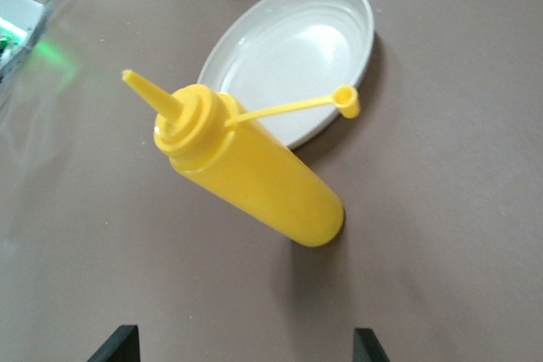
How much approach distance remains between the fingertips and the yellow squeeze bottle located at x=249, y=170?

2.6 centimeters

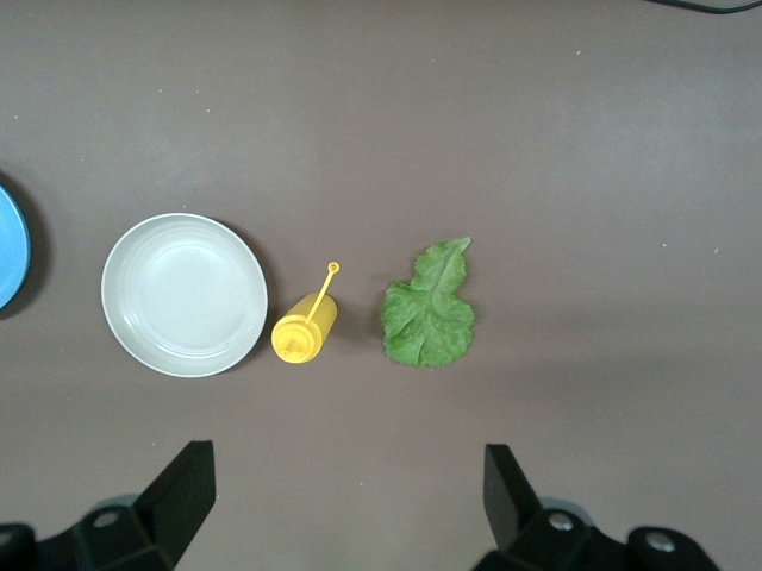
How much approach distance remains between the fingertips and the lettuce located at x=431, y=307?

38.8 centimeters

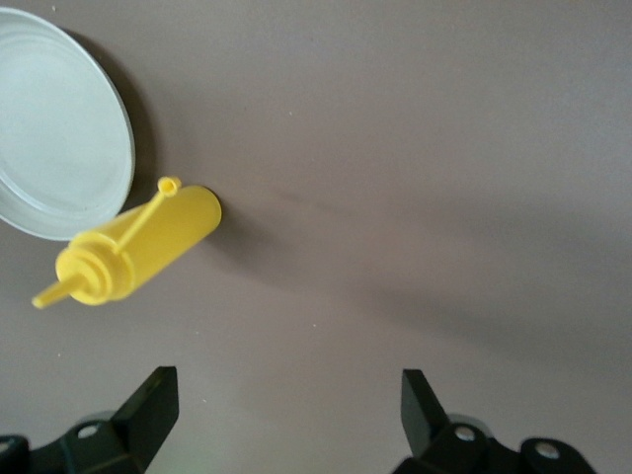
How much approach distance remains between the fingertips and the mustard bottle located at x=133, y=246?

7.9 centimeters

